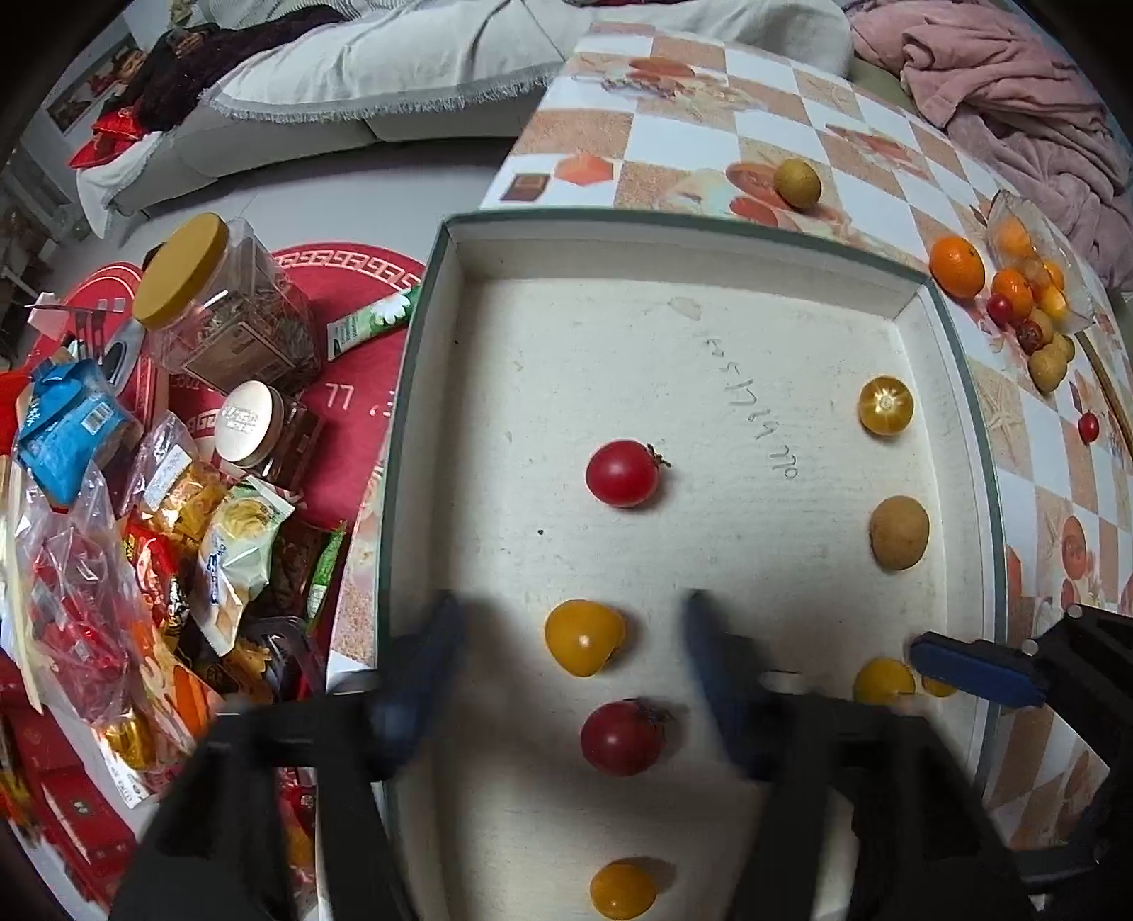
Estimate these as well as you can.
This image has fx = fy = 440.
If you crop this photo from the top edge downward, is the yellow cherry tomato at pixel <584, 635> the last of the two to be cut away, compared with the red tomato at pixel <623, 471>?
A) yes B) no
A
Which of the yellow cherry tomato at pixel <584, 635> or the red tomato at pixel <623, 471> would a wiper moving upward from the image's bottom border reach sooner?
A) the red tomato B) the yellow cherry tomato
B
